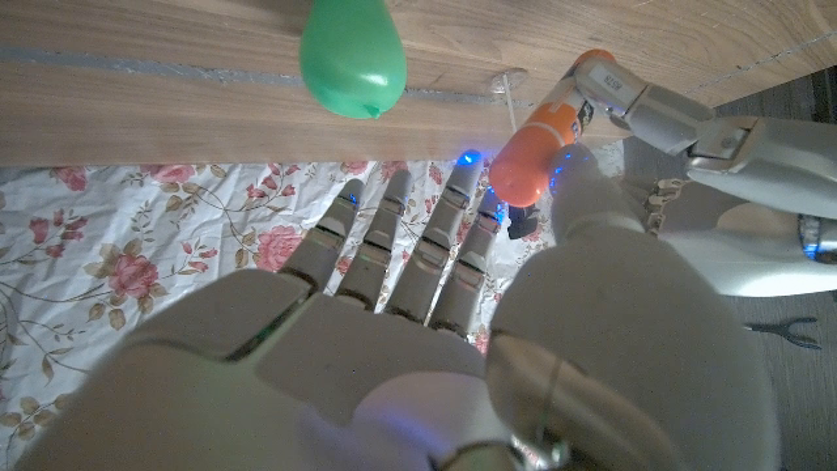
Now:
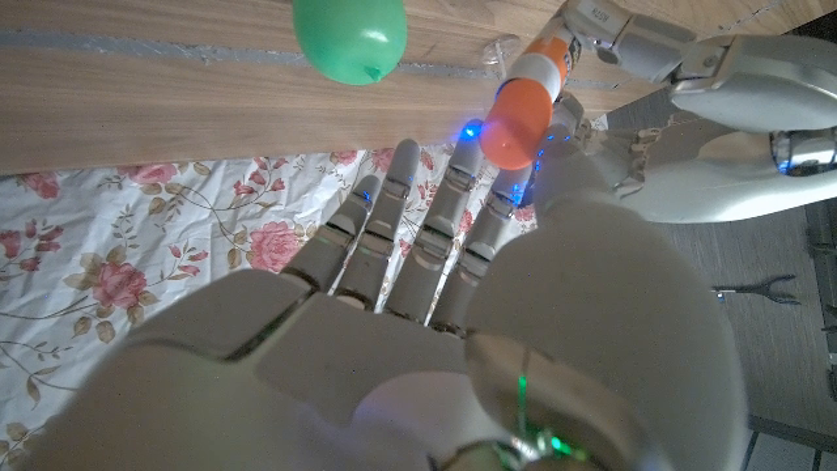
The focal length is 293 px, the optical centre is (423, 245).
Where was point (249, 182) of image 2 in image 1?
[261, 186]
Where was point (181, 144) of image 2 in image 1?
[200, 148]
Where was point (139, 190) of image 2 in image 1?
[158, 188]
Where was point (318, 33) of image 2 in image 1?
[320, 75]
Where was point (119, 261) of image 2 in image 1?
[135, 253]
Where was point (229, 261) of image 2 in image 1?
[236, 260]
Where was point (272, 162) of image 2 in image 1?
[285, 169]
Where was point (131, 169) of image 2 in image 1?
[153, 168]
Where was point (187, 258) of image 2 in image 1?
[198, 255]
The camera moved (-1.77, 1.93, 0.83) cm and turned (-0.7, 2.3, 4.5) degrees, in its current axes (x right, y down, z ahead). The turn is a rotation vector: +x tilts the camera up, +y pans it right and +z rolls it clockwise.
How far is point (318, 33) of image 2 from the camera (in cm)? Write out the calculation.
Same point in image 1: (320, 75)
Lens distortion: small, but non-square pixels can throw off triangulation
Depth: about 16.8 cm
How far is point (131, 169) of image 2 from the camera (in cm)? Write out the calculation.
Same point in image 1: (153, 168)
Lens distortion: small
Without the rotation = (153, 168) rotated by (0.7, -2.3, -4.5) degrees = (124, 184)
Parallax in y = 184 - 169 = 15 px
Pixels from centre = 184 - 245 = -61 px
Depth = (focal length * move down - pixels from centre * move ahead) / parallax = (293 * 1.93 - (-61) * 0.83) / 15 = (565.49 - (-50.63)) / 15 = 616.12 / 15 = 41.1 cm
